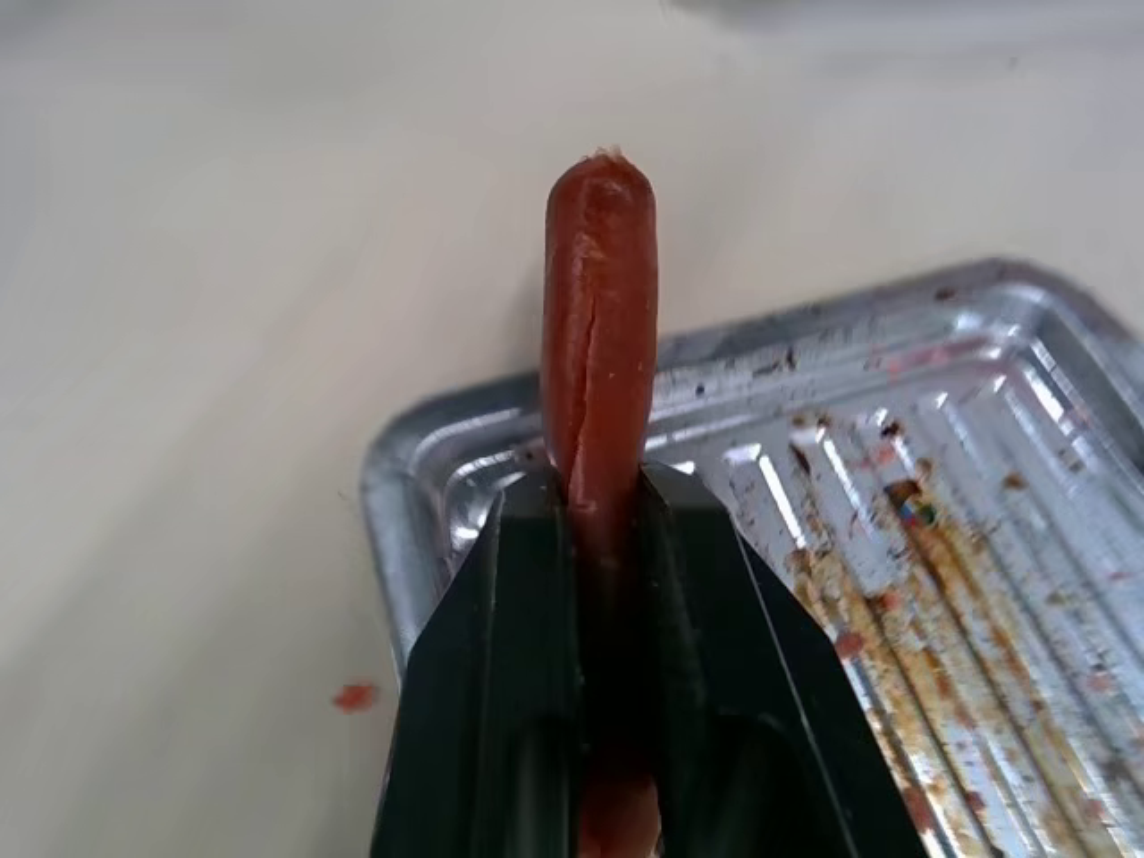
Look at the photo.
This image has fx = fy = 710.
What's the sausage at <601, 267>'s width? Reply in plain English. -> For the sausage at <601, 267>, the width is 14 mm.
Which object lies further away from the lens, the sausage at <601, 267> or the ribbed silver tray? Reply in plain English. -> Of the sausage at <601, 267> and the ribbed silver tray, the one with the larger depth is the ribbed silver tray.
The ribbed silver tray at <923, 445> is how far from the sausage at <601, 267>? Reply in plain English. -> From the sausage at <601, 267> to the ribbed silver tray at <923, 445> it is 75 mm.
